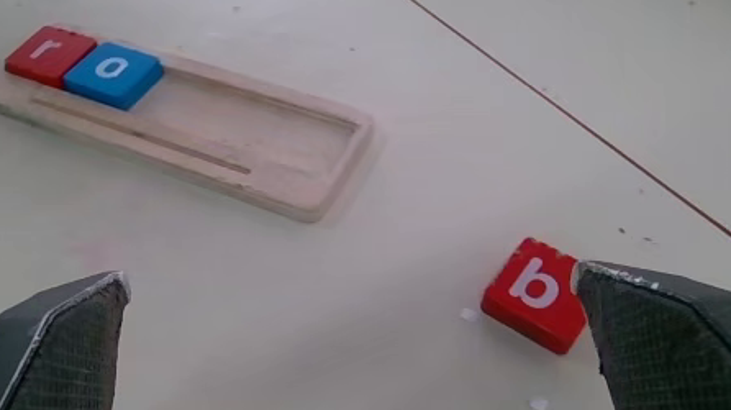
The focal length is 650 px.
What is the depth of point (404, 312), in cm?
19.2
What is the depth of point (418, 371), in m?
0.18
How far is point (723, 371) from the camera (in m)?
0.07
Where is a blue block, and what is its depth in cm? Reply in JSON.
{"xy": [113, 76], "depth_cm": 26.0}
